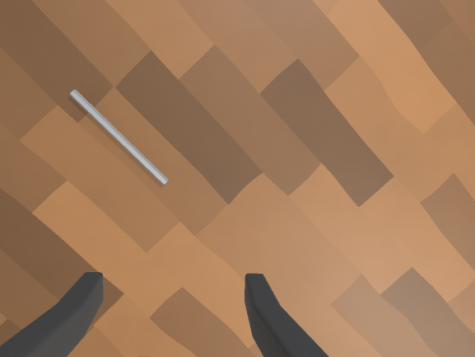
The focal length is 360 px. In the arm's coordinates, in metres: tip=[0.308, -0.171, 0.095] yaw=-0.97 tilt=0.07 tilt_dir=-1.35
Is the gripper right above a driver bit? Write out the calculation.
Driver bit: pixel (118, 136)
Where the gripper would land: (175, 208)
Gap right in the picture ≈ -0.037 m
Gap up in the picture ≈ 0.049 m
Picture right, in the arm's axes = (cos(yaw), sin(yaw)) = (cos(-0.97), sin(-0.97)) = (0.565, -0.825)
Picture up, in the arm's axes = (-sin(yaw), cos(yaw)) = (0.825, 0.565)
Move = gap right × picture right + gap up × picture up = -0.037 × (0.565, -0.825) + 0.049 × (0.825, 0.565) = (0.020, 0.058) m
New position = tip + move = (0.308, -0.171) + (0.020, 0.058) = (0.328, -0.113) m
Distance to move = √(0.020² + 0.058²) = 0.061 m
Lined up (within 0.02 m)? 0.061 ≥ 0.02, so no
